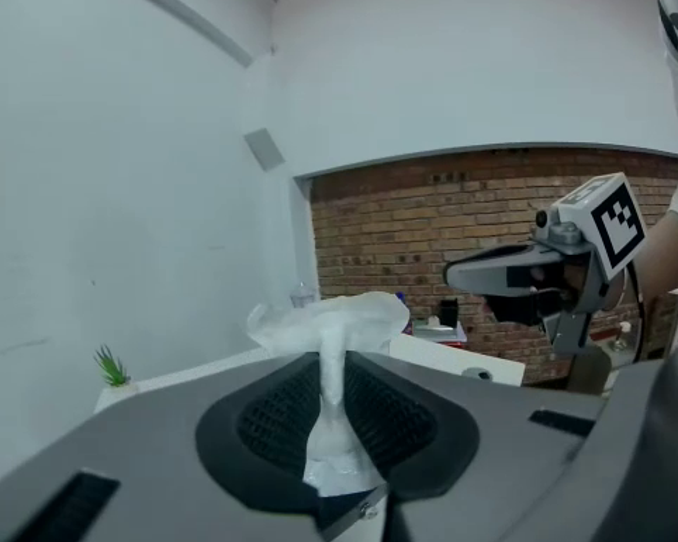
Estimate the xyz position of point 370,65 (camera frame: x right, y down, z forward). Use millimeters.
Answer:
(203, -1228, 942)

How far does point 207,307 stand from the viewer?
2.844 ft

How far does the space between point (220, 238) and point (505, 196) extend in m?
1.591

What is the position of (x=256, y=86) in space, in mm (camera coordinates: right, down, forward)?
(-491, -1096, 951)

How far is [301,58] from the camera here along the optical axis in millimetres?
1039

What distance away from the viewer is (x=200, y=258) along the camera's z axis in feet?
2.735

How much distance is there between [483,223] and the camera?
3.620 feet

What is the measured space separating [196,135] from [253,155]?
41.0 centimetres

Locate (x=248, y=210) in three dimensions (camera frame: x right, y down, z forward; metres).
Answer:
(-0.513, -0.337, 1.109)

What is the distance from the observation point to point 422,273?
1272 mm

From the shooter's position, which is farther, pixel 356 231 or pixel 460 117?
pixel 356 231

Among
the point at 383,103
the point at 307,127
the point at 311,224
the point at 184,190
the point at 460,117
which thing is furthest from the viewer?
the point at 311,224

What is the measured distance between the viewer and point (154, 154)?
58.1cm

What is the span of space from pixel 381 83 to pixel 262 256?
1.258 meters

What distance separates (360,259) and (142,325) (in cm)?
118.3

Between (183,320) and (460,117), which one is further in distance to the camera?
(460,117)

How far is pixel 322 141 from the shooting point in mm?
1122

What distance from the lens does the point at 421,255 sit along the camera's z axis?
4.113ft

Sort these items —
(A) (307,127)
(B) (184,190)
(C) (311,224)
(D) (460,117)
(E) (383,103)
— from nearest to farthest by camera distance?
1. (B) (184,190)
2. (D) (460,117)
3. (E) (383,103)
4. (A) (307,127)
5. (C) (311,224)

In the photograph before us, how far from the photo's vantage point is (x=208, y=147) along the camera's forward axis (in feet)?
2.683

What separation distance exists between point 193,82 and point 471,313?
6.538 feet

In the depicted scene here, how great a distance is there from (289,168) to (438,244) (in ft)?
3.340

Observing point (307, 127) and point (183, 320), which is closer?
point (183, 320)
